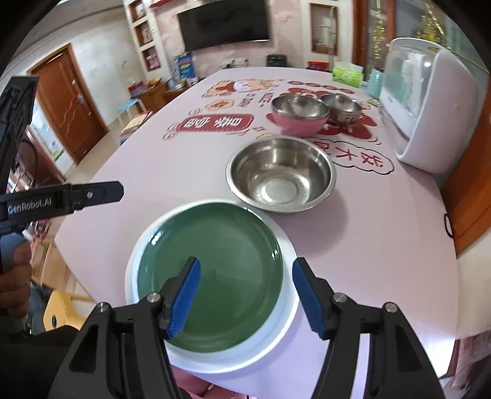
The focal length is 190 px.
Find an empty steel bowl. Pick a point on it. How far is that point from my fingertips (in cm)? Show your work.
Where the fingertips would meet: at (248, 263), depth ≈ 12.9 cm
Empty steel bowl: at (281, 175), depth ≈ 30.1 cm
Forward = object depth − fingertip depth = 30.1 − 12.9 = 17.2 cm
Right of the fingertips ≈ 5.6 cm
Down from the fingertips ≈ -9.6 cm
Total distance = √(forward² + right² + down²) = √(17.2² + 5.6² + (-9.6)²) = 20.5 cm
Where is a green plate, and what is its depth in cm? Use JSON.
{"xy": [221, 252], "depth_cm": 20.3}
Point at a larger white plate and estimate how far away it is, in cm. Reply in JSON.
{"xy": [245, 362], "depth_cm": 14.3}
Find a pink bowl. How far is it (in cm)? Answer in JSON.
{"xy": [298, 123], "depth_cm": 31.2}
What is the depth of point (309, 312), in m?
0.079
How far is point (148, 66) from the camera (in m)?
1.854
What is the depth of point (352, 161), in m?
0.311
